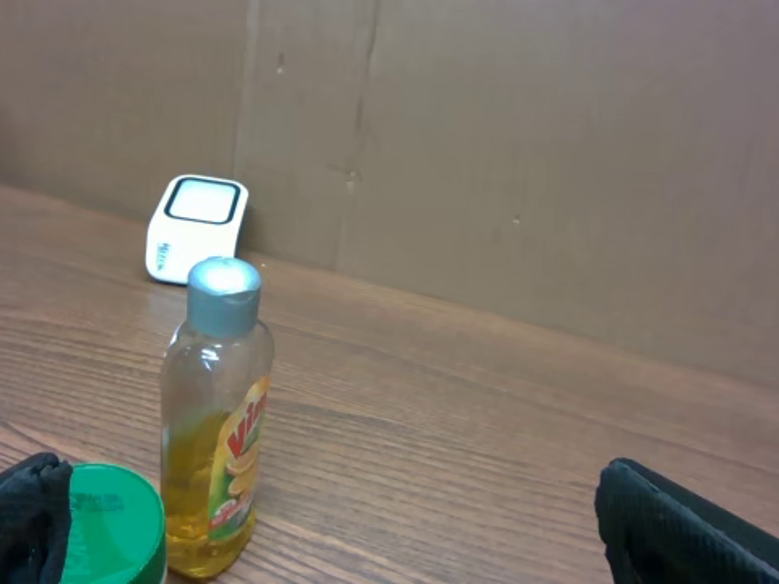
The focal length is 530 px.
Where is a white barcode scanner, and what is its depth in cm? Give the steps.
Pixel: (200, 210)
Edge pixels: (152, 219), (235, 240)
Size in pixels = √((235 − 152)² + (240 − 219)²) = 86 px
Real size ≈ 8.8 cm
Depth = focal length × real size / size in pixels = 530 × 8.8 / 86 = 54.2 cm
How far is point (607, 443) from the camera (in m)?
0.43
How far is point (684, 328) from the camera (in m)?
0.58
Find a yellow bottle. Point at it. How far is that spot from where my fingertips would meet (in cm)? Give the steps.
Where the fingertips would meet: pixel (344, 483), depth ≈ 9.5 cm
Yellow bottle: pixel (223, 346), depth ≈ 22.3 cm
Ahead = object depth − fingertip depth = 22.3 − 9.5 = 12.8 cm
Right of the fingertips ≈ -5.2 cm
Down from the fingertips ≈ -1.1 cm
Distance = √(ahead² + right² + down²) = √(12.8² + (-5.2)² + (-1.1)²) = 13.9 cm
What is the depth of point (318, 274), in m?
0.64
